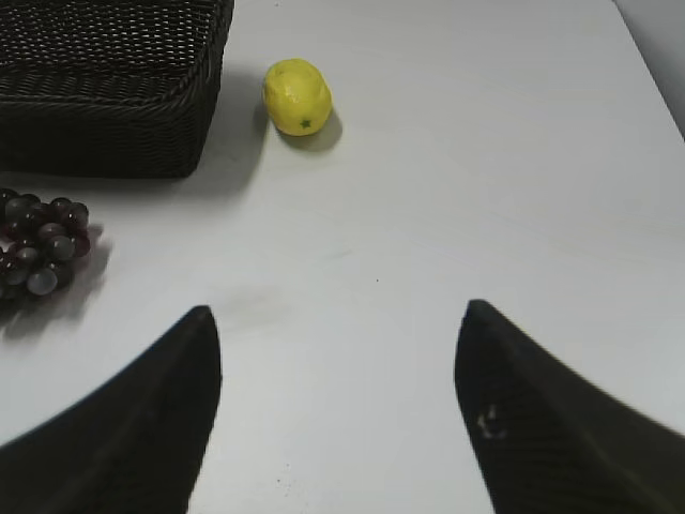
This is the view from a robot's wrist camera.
(1) How long is a straight line from the fingertips to the lemon? No need to be exact. Tell me briefly.
Solution: Around 15 inches to the lemon.
